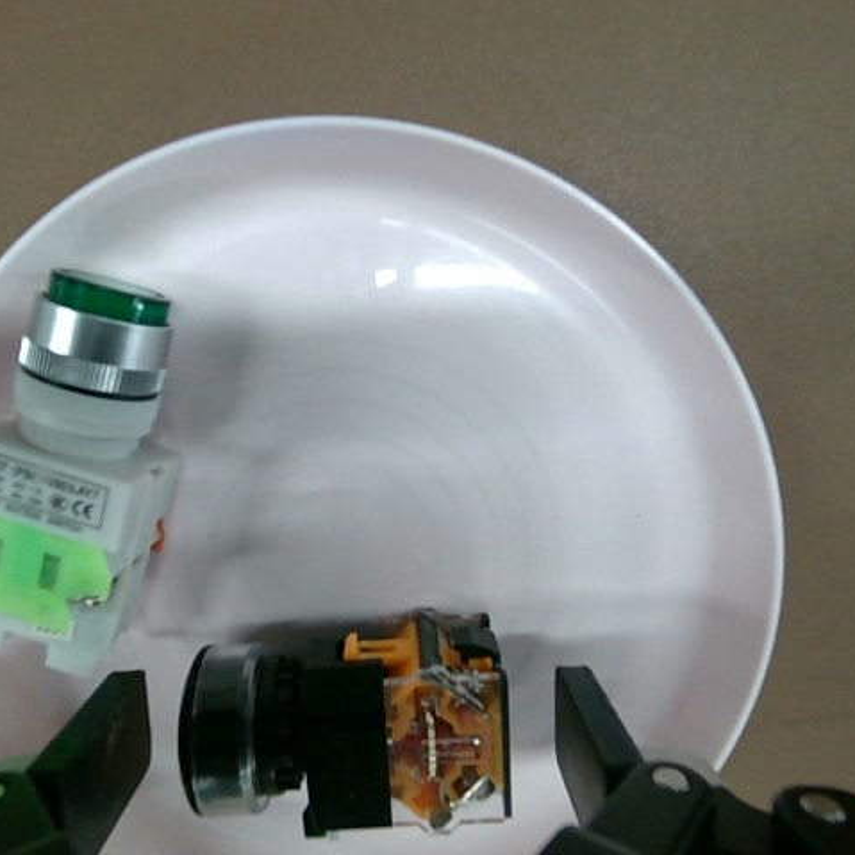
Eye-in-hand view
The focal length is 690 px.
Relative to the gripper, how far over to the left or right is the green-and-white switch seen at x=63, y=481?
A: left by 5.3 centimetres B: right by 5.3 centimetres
A
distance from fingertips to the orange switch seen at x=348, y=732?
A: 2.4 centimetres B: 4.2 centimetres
A
